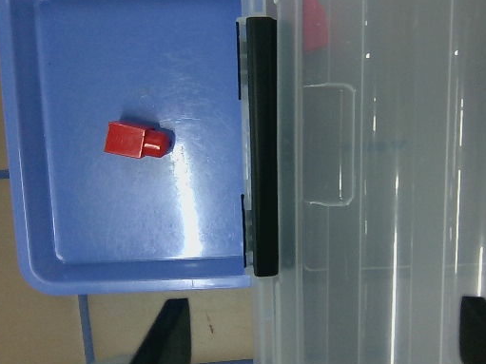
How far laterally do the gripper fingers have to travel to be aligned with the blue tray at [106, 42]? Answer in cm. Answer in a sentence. That's 20.7cm to the left.
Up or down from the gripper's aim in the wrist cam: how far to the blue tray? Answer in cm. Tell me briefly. Roughly 13.0cm up.
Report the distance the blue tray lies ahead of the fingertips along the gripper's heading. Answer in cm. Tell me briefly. 31.0cm in the pointing direction.
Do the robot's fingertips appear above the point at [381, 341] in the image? Yes.
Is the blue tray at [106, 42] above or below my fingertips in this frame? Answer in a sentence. In the frame, the blue tray at [106, 42] is above the fingertips.
